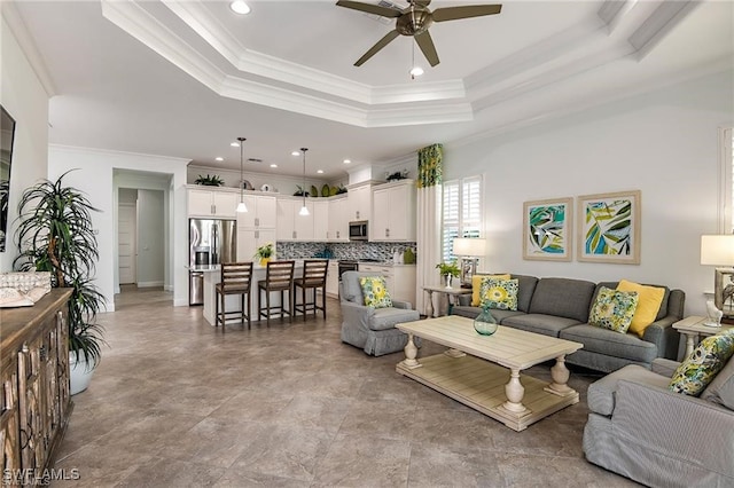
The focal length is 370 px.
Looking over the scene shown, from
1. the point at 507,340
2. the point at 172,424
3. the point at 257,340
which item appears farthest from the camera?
the point at 257,340

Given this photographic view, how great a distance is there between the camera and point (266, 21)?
3164mm

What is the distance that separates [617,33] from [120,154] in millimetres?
7455

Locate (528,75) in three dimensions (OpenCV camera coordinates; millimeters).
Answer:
(1706, -1791, 3908)

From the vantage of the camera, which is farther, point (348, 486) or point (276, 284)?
point (276, 284)

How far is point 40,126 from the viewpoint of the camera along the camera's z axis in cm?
338

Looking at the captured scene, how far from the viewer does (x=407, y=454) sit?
7.61 feet

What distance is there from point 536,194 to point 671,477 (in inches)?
142

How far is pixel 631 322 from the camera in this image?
3.45 m

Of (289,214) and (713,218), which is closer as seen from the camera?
(713,218)

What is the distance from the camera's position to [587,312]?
157 inches

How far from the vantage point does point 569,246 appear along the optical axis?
14.9ft

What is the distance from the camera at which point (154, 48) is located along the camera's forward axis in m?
3.06

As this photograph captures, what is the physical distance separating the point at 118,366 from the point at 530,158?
548 centimetres

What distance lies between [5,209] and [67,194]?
23.5 inches

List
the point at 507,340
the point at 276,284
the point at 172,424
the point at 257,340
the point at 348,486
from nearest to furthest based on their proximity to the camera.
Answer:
the point at 348,486, the point at 172,424, the point at 507,340, the point at 257,340, the point at 276,284

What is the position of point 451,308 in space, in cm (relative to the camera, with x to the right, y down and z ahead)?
(112, 86, 492)

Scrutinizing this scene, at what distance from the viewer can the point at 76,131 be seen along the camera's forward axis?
5367 mm

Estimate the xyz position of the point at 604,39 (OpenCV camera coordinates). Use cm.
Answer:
(207, -178, 321)

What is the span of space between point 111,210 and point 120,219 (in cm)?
437

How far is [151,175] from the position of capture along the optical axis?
875 centimetres

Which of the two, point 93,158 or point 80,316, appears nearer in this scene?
point 80,316

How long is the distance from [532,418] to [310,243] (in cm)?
731
